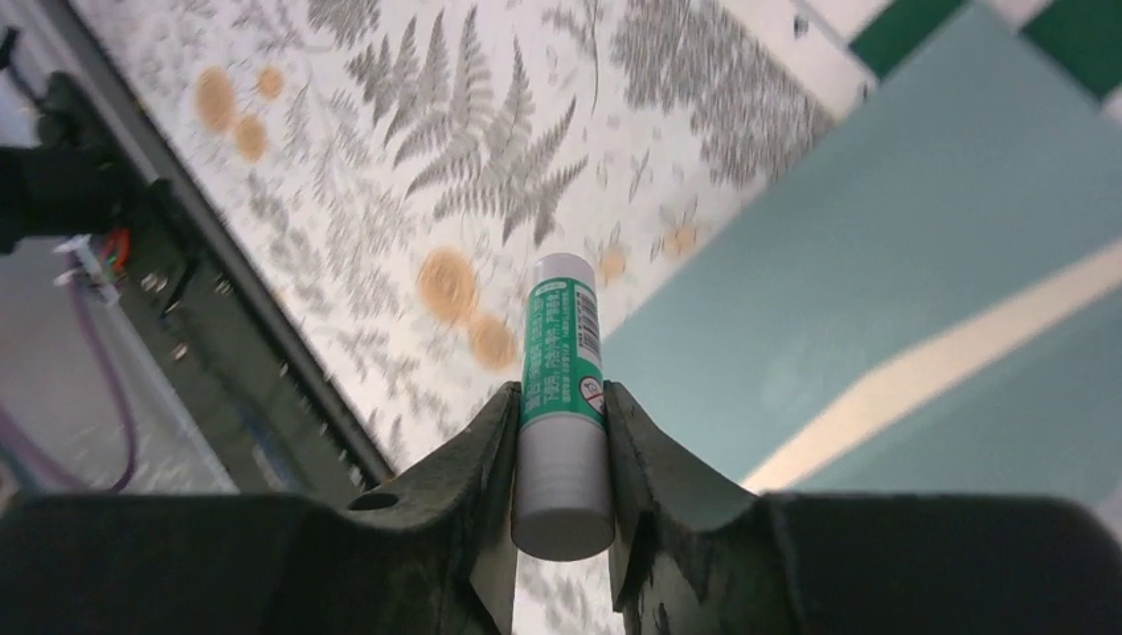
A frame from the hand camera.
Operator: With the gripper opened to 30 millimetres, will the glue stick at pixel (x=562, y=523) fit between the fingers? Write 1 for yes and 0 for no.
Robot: 1
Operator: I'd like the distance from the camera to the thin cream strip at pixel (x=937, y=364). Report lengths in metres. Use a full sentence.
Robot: From the viewpoint of this photo, the thin cream strip at pixel (x=937, y=364) is 0.218 metres away.
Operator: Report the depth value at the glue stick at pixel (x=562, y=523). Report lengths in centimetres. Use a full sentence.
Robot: The distance between the lens and the glue stick at pixel (x=562, y=523) is 10.2 centimetres.
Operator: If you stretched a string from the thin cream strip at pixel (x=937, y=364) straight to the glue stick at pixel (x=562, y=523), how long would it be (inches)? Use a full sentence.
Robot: As the crow flies, the thin cream strip at pixel (x=937, y=364) to the glue stick at pixel (x=562, y=523) is 7.3 inches.
